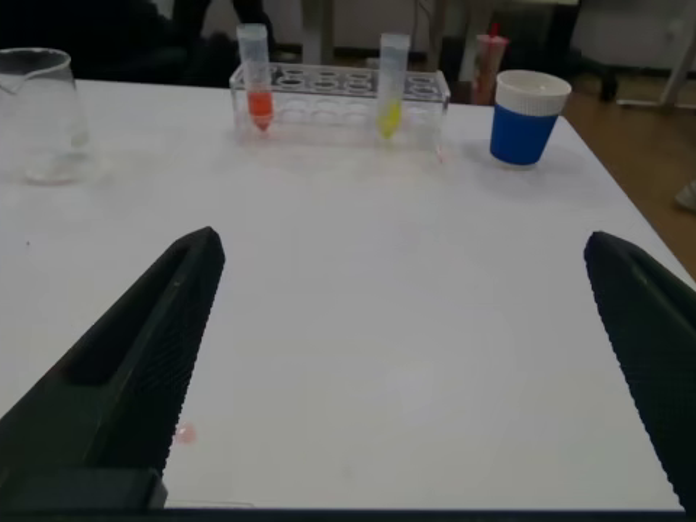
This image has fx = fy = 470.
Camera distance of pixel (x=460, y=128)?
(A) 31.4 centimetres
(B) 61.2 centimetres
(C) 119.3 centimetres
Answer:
(B)
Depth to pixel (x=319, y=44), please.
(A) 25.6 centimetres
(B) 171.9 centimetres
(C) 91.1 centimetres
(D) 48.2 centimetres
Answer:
(B)
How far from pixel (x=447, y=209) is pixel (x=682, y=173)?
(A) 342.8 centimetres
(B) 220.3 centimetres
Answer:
(B)
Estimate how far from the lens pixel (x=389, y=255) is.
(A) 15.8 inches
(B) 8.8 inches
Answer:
(A)
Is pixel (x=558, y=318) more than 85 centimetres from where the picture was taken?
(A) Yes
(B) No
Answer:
(B)
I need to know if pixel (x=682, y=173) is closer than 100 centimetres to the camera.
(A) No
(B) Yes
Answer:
(A)
